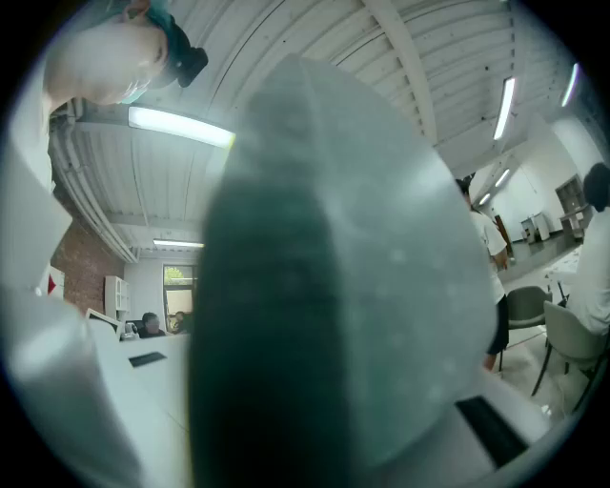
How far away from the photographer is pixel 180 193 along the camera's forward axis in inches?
68.99

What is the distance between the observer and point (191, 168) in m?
1.46

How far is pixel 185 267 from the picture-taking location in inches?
139.38

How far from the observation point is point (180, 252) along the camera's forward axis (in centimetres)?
343.8

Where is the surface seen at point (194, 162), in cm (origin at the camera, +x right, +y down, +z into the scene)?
(-141.6, -102.3, 140.9)

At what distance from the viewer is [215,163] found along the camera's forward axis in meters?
1.54

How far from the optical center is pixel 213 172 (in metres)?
1.64

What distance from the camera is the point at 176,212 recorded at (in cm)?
204.8

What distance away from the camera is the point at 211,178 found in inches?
68.04

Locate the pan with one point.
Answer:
(381,268)
